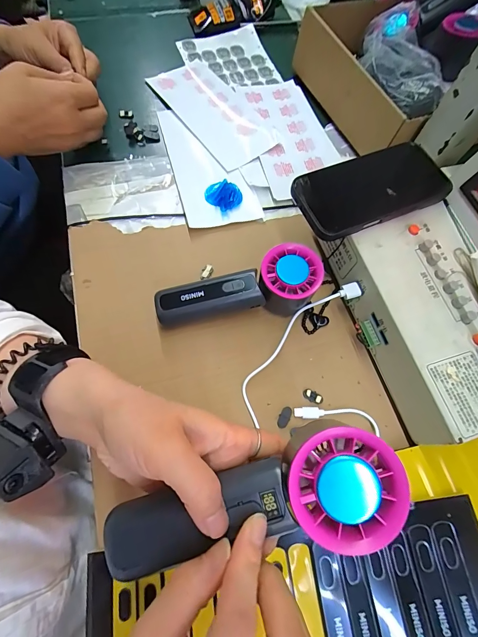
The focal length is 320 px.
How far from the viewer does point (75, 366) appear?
224 millimetres

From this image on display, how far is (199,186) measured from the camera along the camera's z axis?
0.400 meters

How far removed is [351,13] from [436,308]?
0.466m

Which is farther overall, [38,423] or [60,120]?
[60,120]

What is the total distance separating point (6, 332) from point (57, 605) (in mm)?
194

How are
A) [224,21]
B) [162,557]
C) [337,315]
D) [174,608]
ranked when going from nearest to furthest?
[174,608] < [162,557] < [337,315] < [224,21]

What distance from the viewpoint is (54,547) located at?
22.8 centimetres

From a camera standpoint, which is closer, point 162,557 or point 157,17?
point 162,557

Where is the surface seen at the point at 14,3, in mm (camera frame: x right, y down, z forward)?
(-473, -662, 678)

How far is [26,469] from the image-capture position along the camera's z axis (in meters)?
0.198

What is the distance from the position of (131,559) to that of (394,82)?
53.3 centimetres

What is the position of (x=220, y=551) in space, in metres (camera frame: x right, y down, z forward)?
(-0.009, 0.111, 0.154)

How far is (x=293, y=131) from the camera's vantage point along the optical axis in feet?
1.428

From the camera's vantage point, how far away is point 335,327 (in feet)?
0.979

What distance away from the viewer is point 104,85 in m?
0.427

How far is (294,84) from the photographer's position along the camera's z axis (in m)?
0.480

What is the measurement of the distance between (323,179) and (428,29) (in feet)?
1.272

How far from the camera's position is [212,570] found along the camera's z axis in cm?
14.8

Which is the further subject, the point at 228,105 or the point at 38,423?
the point at 228,105

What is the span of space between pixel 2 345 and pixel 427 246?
37.2 cm

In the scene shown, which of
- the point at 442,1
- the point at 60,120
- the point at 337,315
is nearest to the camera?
the point at 337,315

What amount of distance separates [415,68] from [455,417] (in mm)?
420

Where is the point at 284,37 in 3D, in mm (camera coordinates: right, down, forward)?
(77, -479, 551)
